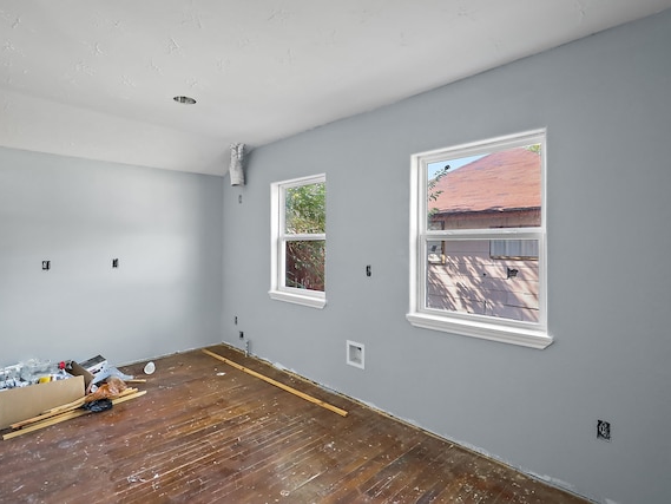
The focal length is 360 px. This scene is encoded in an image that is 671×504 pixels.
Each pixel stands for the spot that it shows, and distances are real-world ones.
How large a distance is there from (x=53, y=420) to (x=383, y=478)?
2577mm

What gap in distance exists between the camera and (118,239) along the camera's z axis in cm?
413

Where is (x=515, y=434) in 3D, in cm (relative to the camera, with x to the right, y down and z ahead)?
(112, 114, 225)

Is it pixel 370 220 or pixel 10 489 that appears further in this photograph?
pixel 370 220

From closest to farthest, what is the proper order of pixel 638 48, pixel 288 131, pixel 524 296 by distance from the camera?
1. pixel 638 48
2. pixel 524 296
3. pixel 288 131

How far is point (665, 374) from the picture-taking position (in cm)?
177

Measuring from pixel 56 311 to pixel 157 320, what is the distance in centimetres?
103

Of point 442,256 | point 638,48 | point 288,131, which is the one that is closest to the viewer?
point 638,48

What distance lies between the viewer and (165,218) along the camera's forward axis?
4488 mm

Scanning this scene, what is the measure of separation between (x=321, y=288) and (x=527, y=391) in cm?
208

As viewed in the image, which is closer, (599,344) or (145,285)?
(599,344)

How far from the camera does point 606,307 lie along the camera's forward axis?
1.94 metres

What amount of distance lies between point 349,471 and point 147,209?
3.68 metres

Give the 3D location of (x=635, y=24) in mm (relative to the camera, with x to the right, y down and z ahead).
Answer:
(1525, -1159, 1840)

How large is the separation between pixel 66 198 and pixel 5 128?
83 cm

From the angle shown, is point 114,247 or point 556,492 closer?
point 556,492

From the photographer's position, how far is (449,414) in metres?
2.57

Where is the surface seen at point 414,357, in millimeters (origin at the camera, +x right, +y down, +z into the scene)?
(611, 814, 2791)

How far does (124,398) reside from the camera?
127 inches

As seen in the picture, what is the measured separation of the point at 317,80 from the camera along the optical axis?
2.55 m

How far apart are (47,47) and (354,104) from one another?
6.69ft

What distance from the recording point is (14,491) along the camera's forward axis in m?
2.02

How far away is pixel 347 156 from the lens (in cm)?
328
